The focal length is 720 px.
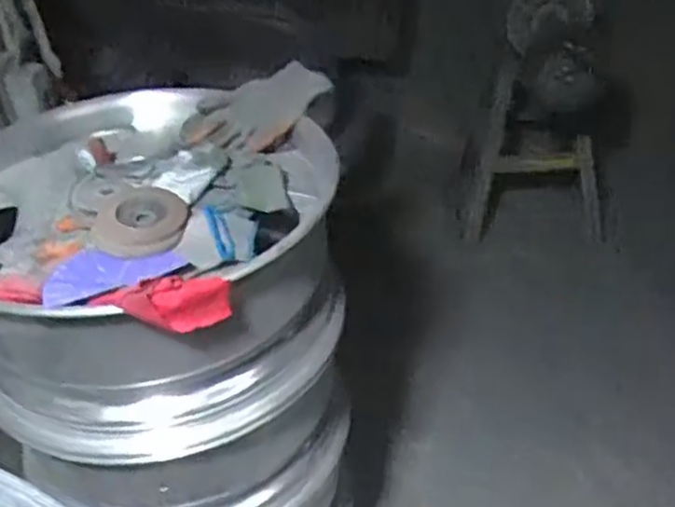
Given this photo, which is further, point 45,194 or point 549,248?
point 549,248

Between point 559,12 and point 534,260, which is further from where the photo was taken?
point 534,260

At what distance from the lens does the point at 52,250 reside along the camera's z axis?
768 millimetres

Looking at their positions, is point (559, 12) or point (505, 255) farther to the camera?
point (505, 255)

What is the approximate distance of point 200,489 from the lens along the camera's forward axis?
2.939 ft

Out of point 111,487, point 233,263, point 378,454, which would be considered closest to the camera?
point 233,263

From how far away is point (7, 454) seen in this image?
1022mm

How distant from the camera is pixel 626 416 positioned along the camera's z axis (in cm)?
207.5

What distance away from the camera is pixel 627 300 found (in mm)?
1951

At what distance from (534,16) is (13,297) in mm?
1267

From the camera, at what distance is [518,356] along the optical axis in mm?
1986

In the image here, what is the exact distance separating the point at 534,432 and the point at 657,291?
51.8cm

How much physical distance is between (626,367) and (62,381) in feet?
5.54

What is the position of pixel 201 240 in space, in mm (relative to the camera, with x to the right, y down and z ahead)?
(-145, -13, 773)

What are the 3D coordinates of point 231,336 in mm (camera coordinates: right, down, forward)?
(-116, 91, 790)

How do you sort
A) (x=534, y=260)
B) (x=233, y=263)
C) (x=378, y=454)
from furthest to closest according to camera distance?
(x=534, y=260) > (x=378, y=454) > (x=233, y=263)

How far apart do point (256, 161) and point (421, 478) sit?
0.85 metres

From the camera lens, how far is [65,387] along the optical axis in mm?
803

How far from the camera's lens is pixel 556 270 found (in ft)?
6.38

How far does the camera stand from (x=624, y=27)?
127.0cm

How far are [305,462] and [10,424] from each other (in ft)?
1.30

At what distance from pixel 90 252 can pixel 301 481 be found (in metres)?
0.47

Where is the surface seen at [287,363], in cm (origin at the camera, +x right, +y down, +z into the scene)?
(-6.3, 13.8, 90.8)
